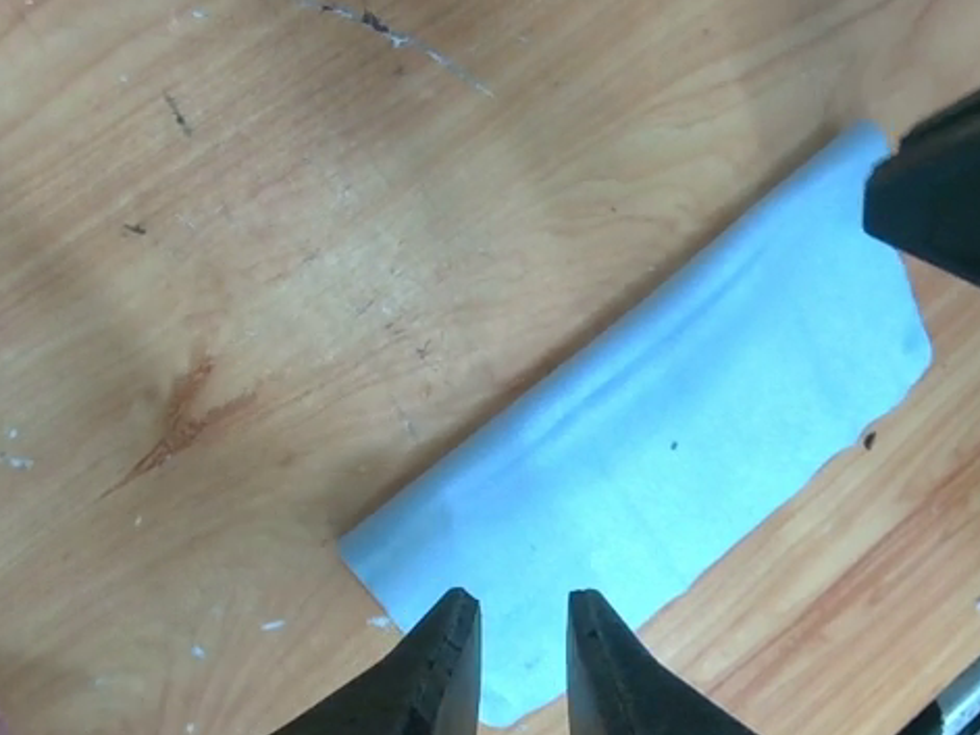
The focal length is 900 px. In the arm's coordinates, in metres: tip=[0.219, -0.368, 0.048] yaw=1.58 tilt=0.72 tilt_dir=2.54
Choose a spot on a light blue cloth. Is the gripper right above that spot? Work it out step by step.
Light blue cloth: at (608, 486)
Where the gripper would land: (449, 540)
Error right in the image ≈ 0.037 m
Error up in the image ≈ 0.007 m
Image right, in the arm's axes = (cos(yaw), sin(yaw)) = (cos(1.58), sin(1.58)) = (-0.009, 1.000)
Image up, in the arm's axes = (-sin(yaw), cos(yaw)) = (-1.000, -0.009)
Move = error right × image right + error up × image up = 0.037 × (-0.009, 1.000) + 0.007 × (-1.000, -0.009) = (-0.007, 0.037) m
Goal = tip + move = (0.219, -0.368) + (-0.007, 0.037) = (0.212, -0.331) m
Length of the move = √((-0.007)² + 0.037²) = 0.038 m
Lined up (within 0.02 m)? 0.038 ≥ 0.02, so no
